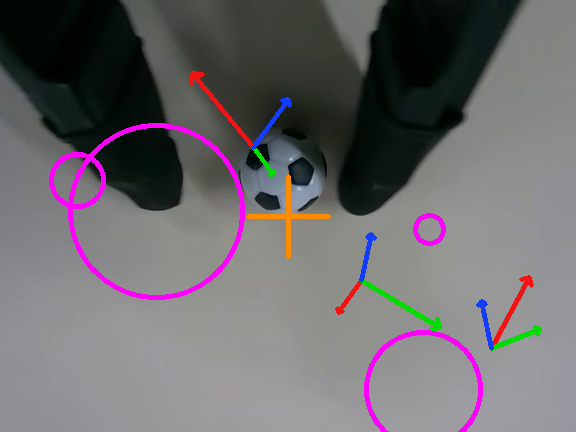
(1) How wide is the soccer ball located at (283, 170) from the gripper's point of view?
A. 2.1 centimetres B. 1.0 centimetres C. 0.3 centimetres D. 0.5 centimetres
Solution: A
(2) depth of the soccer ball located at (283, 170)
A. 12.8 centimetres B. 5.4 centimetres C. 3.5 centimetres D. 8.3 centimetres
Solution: D
